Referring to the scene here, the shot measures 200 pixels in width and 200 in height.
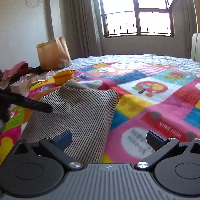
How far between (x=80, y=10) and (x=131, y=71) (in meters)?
2.196

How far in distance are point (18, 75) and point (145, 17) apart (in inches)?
88.29

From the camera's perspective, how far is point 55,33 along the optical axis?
1618mm

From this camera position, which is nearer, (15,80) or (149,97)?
(149,97)

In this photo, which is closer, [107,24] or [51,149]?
[51,149]

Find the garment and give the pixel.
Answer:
(80, 114)

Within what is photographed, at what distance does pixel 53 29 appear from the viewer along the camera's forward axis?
155.9 cm

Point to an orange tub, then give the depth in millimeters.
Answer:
[63,76], 602 millimeters

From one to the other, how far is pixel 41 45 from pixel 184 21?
217.6cm

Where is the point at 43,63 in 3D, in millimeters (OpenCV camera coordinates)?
(-628, -398, 1114)

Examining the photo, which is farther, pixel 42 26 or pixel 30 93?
pixel 42 26

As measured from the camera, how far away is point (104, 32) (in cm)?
207.2

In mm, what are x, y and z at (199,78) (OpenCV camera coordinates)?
(519, -124, 430)

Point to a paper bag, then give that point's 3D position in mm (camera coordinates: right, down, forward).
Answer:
(52, 52), at (-479, -473, 1002)

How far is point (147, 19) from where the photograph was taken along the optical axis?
163.8cm

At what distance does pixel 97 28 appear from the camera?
6.516 ft

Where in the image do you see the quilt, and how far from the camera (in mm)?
[161, 107], 286 mm

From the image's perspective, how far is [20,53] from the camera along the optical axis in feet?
3.921

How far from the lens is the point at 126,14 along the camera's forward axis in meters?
1.748

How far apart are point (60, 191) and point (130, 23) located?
7.929ft

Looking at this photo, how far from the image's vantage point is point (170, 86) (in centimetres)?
39.3
